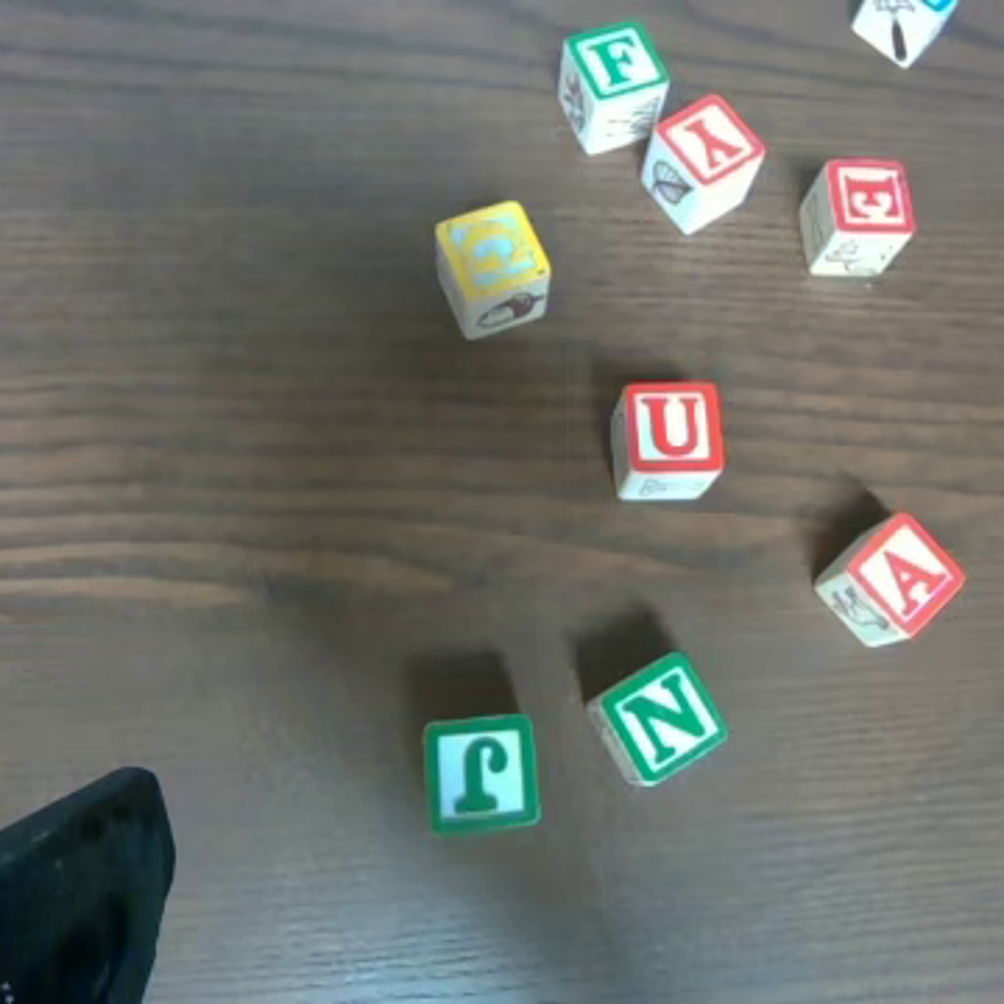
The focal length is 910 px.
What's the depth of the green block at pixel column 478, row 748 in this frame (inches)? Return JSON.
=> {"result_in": 10.0}
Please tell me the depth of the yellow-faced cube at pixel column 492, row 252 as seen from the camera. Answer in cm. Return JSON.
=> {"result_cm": 29.6}
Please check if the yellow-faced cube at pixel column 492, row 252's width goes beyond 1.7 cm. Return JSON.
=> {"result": true}
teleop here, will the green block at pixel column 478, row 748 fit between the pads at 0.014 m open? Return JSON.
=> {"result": false}
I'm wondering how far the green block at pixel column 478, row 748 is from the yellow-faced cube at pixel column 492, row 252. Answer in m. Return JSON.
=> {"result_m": 0.156}
